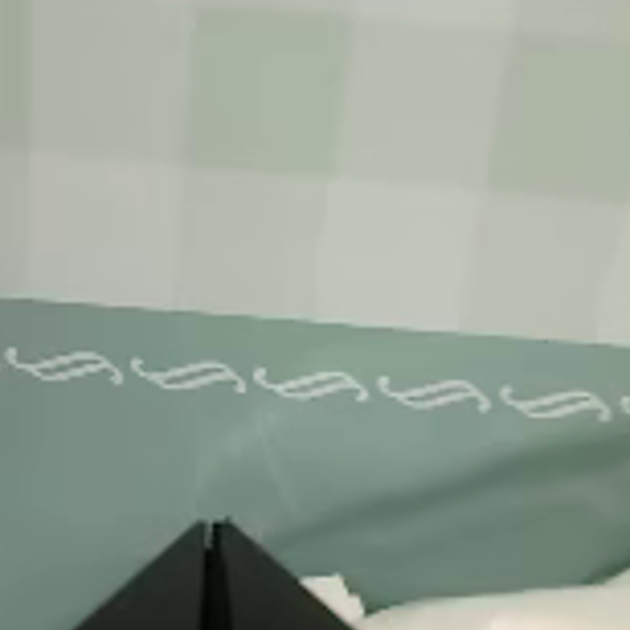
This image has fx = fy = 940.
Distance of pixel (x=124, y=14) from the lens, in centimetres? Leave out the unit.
24.5
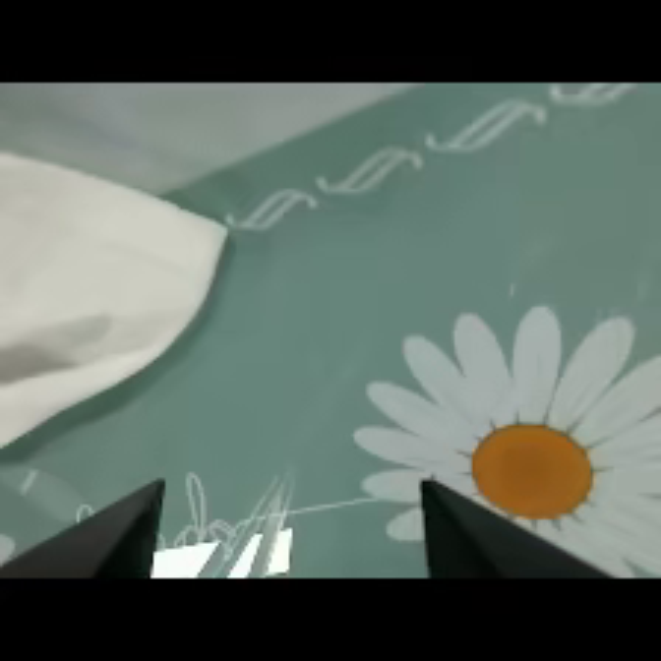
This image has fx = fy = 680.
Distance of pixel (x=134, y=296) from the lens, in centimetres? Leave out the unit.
26.7
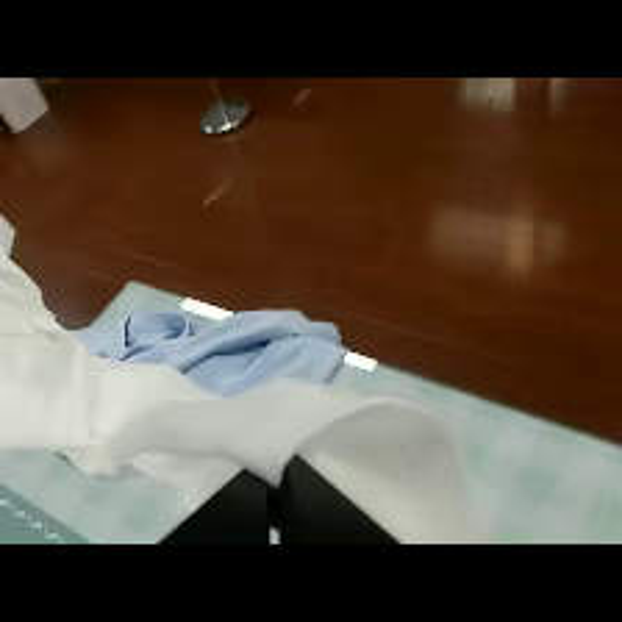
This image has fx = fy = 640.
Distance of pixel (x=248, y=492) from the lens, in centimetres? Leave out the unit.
16.0
